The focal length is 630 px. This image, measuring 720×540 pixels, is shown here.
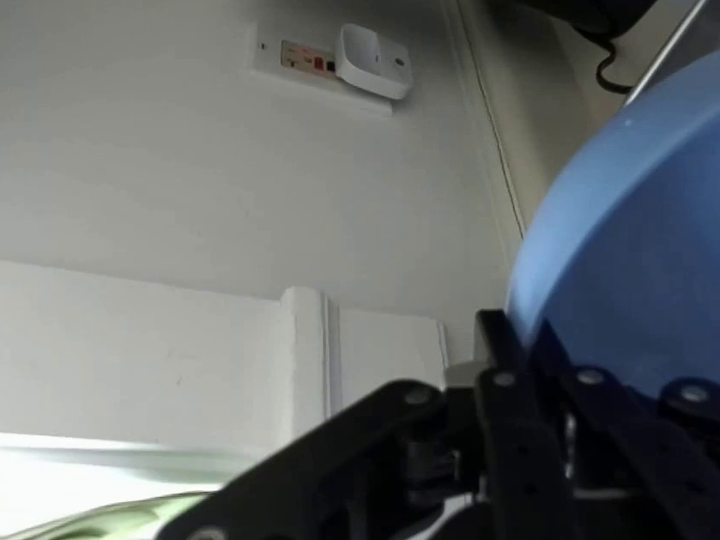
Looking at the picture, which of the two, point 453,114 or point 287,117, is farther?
point 453,114

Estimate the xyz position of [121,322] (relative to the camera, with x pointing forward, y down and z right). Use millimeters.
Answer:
(305, 25, -112)

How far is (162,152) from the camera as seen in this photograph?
39.9cm

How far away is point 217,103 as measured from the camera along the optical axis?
17.38 inches

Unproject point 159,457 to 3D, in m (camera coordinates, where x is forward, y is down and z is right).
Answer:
(0.282, 0.082, -0.088)

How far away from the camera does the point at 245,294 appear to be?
35.3cm

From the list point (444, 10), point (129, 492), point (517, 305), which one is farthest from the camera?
point (444, 10)

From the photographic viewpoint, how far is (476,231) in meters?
0.448

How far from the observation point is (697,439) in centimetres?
11.0

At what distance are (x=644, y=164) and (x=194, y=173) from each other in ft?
1.057

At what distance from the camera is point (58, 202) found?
351 millimetres

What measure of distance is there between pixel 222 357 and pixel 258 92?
0.230 m

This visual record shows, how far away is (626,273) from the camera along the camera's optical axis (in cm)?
17.0

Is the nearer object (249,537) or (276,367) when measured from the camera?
(249,537)

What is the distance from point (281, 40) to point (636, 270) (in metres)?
0.410

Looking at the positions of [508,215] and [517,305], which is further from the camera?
[508,215]

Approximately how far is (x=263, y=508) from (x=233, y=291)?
0.267 m

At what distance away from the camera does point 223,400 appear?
29.7 cm

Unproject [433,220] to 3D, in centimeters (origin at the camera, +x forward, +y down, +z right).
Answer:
(44.1, -3.5, 5.2)

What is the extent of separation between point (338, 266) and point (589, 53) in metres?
0.322

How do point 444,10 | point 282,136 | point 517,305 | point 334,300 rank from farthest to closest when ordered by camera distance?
point 444,10, point 282,136, point 334,300, point 517,305

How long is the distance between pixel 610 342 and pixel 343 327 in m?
0.185

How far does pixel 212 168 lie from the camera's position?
1.325 ft
